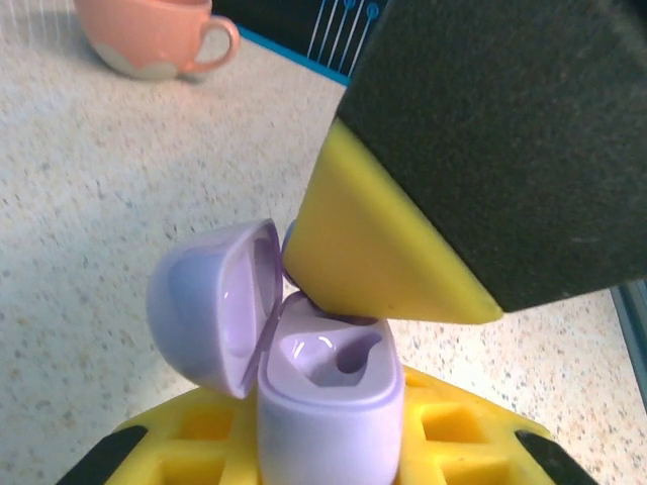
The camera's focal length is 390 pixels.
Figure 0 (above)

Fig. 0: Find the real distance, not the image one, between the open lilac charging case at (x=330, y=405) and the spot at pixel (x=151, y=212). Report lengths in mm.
238

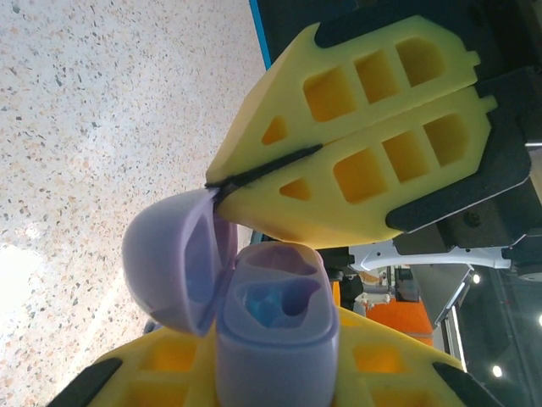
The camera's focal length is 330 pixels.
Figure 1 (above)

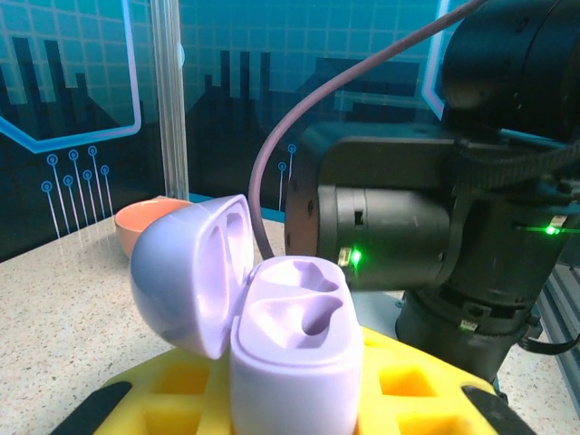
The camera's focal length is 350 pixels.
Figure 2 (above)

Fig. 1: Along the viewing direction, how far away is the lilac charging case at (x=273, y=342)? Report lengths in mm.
47

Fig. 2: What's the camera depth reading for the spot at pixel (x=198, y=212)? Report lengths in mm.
64

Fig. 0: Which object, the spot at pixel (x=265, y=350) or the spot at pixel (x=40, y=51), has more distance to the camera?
spot at pixel (x=40, y=51)

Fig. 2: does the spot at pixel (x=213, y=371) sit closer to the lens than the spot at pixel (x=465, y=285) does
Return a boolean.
True

